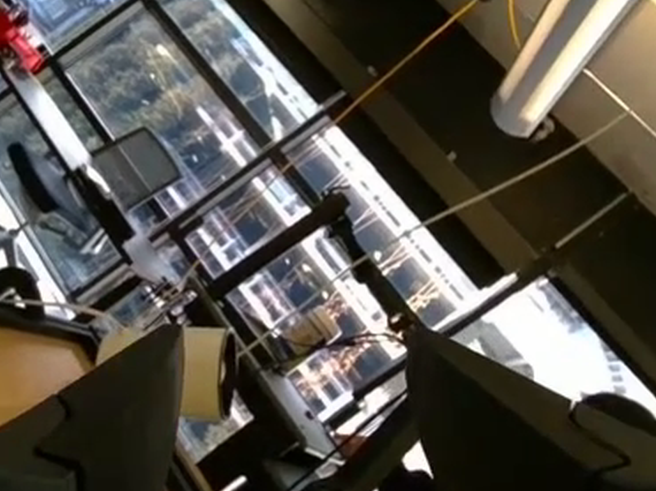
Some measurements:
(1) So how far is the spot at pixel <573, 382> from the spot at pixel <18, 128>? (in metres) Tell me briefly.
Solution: Best guess: 3.83 m.
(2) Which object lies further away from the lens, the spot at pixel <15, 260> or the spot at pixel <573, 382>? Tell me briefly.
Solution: The spot at pixel <573, 382>, I'd say.
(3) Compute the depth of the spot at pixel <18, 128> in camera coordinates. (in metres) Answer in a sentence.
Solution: It's roughly 3.63 m from the lens.
